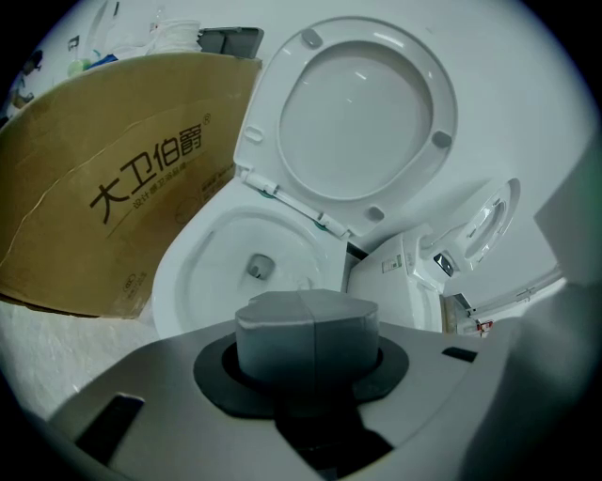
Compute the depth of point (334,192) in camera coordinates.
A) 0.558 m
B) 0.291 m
B
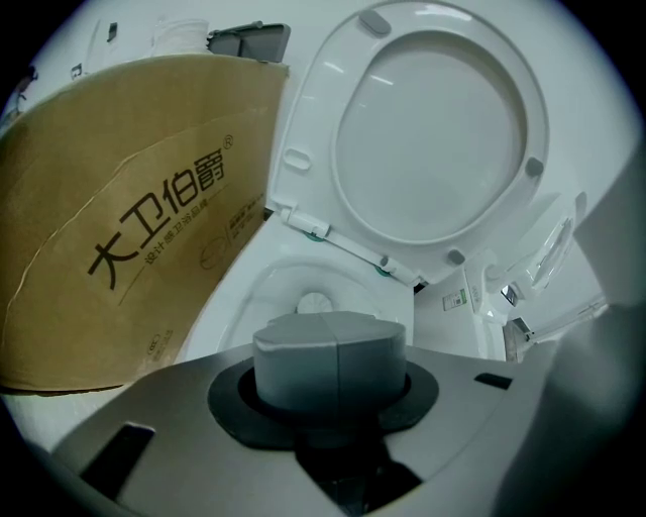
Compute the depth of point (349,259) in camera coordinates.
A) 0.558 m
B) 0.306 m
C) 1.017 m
B
